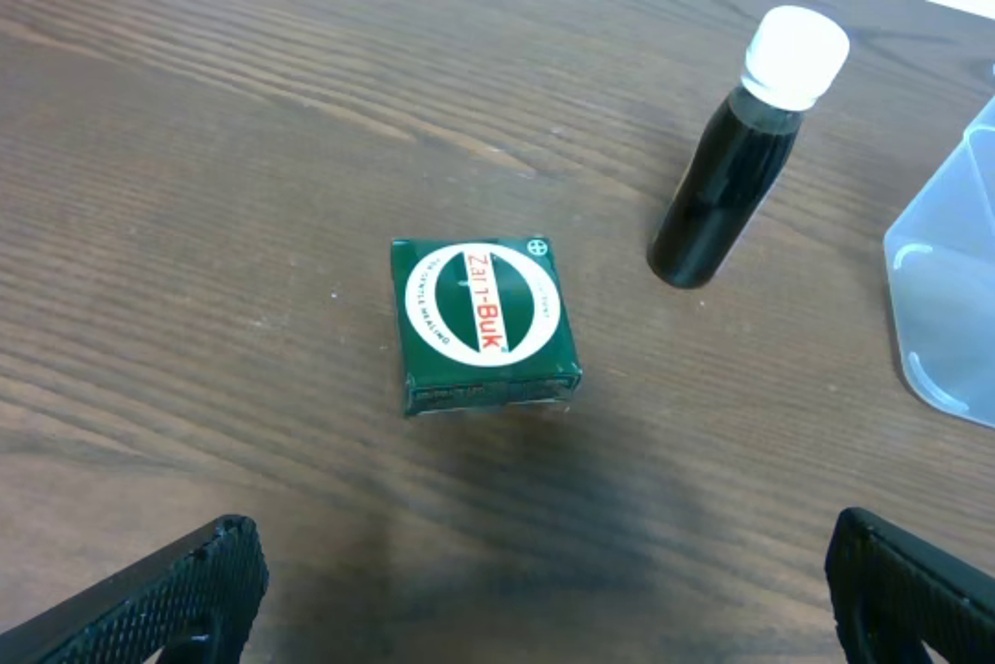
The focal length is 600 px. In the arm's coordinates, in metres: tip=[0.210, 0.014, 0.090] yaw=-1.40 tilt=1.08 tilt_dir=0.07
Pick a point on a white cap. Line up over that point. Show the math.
White cap: at (798, 47)
Spot straight below the gripper: (463, 642)
Offset right in the picture ≈ 0.088 m
Offset up in the picture ≈ 0.160 m
Picture right, in the arm's axes = (cos(yaw), sin(yaw)) = (cos(-1.40), sin(-1.40)) = (0.170, -0.985)
Picture up, in the arm's axes = (-sin(yaw), cos(yaw)) = (0.985, 0.170)
Move = offset right · picture right + offset up · picture up = 0.088 · (0.170, -0.985) + 0.160 · (0.985, 0.170) = (0.173, -0.059) m
New position = tip + move = (0.210, 0.014) + (0.173, -0.059) = (0.383, -0.045) m
Distance to move = √(0.173² + (-0.059)²) = 0.183 m
Lined up before the move (within 0.02 m)? 0.183 ≥ 0.02, so no
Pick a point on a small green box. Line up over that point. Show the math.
Small green box: at (487, 349)
Spot straight below the gripper: (463, 642)
Offset right in the picture ≈ 0.000 m
Offset up in the picture ≈ 0.086 m
Picture right, in the arm's axes = (cos(yaw), sin(yaw)) = (cos(-1.40), sin(-1.40)) = (0.170, -0.985)
Picture up, in the arm's axes = (-sin(yaw), cos(yaw)) = (0.985, 0.170)
Move = offset right · picture right + offset up · picture up = 0.000 · (0.170, -0.985) + 0.086 · (0.985, 0.170) = (0.085, 0.015) m
New position = tip + move = (0.210, 0.014) + (0.085, 0.015) = (0.295, 0.029) m
Distance to move = √(0.085² + 0.015²) = 0.086 m
Lined up before the move (within 0.02 m)? 0.086 ≥ 0.02, so no
